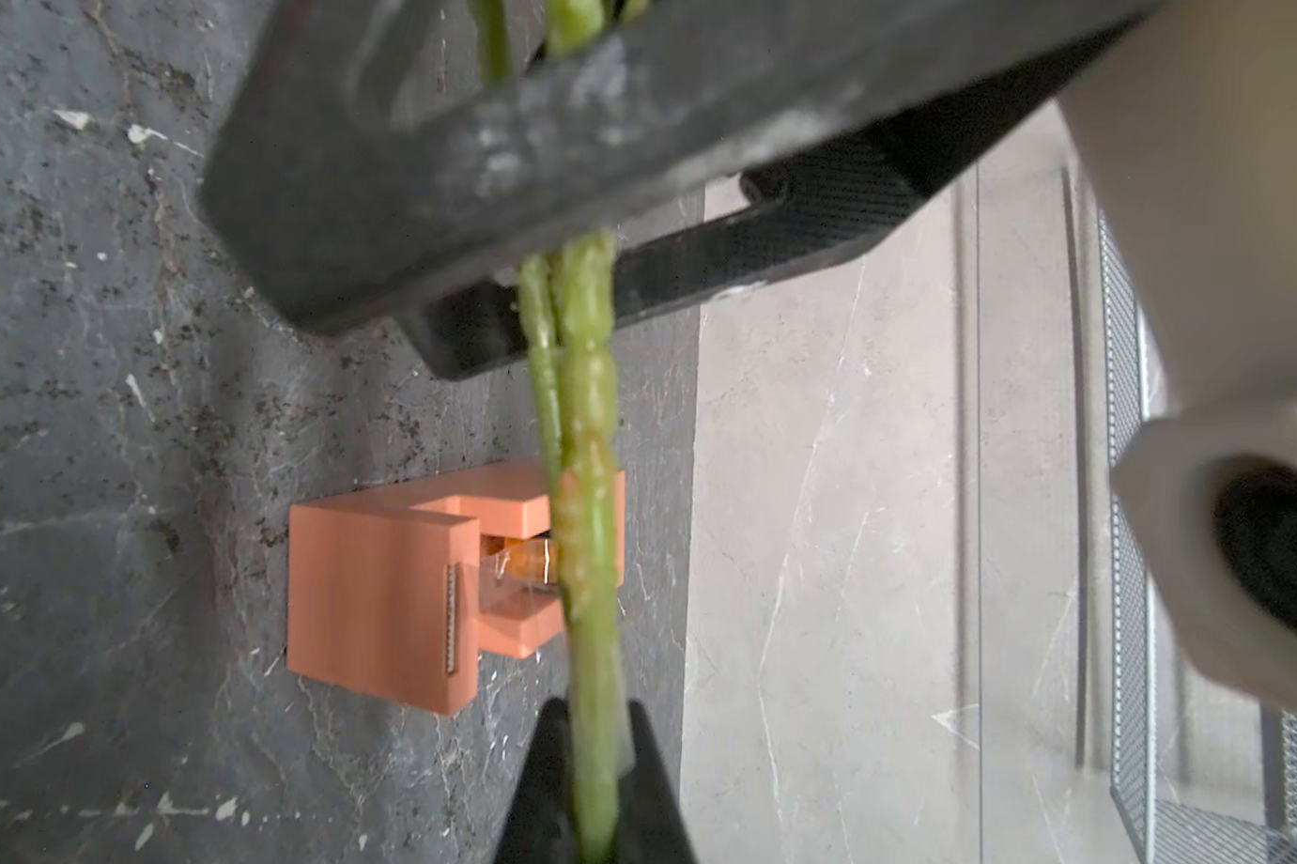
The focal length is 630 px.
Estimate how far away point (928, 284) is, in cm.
52.7
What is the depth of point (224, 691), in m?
0.158
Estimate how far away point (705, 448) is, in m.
0.577
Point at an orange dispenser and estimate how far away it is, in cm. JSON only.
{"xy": [405, 593], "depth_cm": 15.1}
